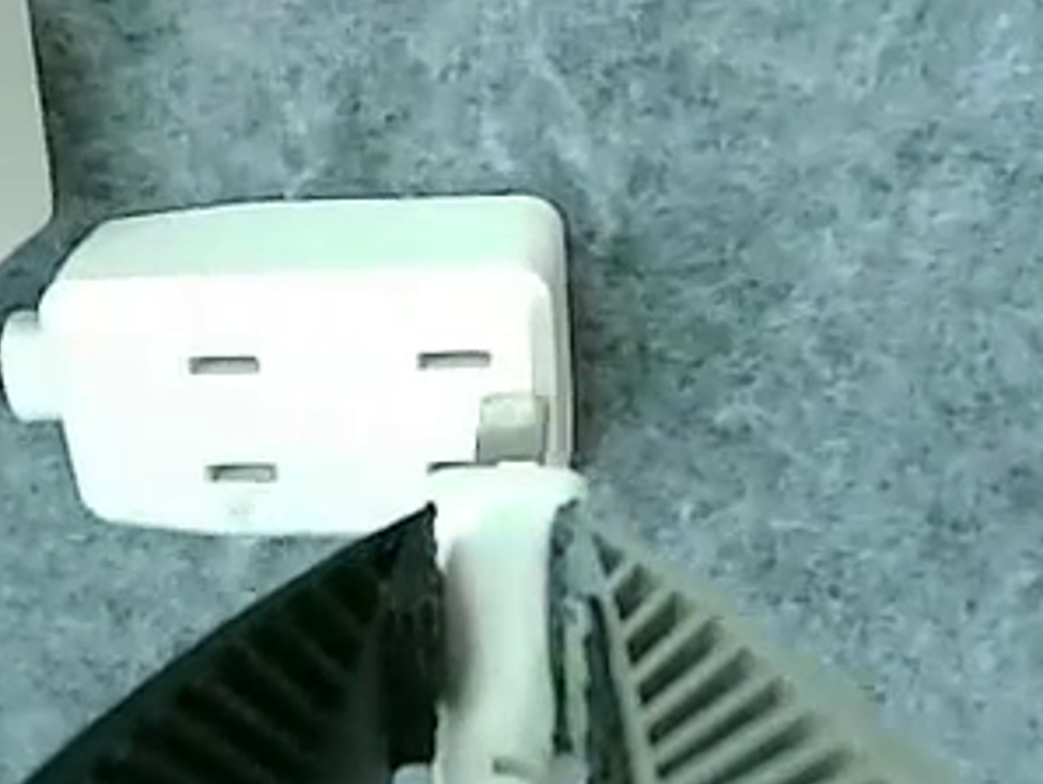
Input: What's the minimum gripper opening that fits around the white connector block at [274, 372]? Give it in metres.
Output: Approximately 0.033m.
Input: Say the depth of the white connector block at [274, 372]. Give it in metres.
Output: Looks like 0.150m.
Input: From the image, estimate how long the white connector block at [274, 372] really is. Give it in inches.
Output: around 2.3in
